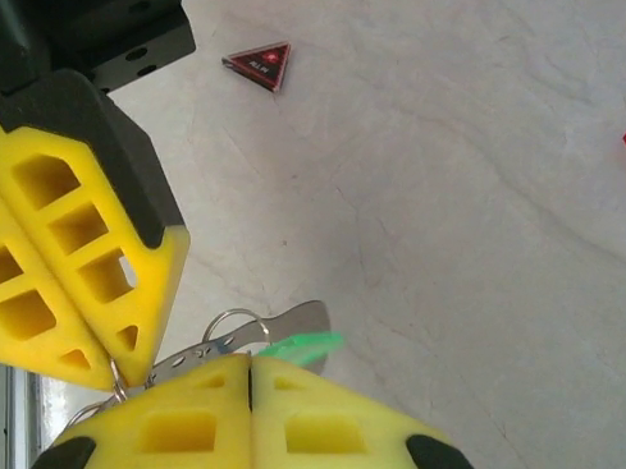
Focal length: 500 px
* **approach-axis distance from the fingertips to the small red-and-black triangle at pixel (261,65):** 39.9 centimeters
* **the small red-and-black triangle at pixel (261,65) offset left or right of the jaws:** 1.4 centimeters right
